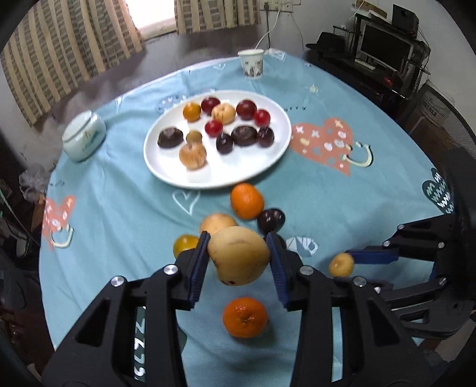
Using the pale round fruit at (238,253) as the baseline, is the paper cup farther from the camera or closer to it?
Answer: farther
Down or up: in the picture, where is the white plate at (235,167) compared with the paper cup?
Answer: down
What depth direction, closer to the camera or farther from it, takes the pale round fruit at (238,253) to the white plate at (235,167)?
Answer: farther
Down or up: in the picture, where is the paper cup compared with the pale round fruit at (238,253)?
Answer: up
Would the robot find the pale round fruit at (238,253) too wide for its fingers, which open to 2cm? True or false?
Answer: true
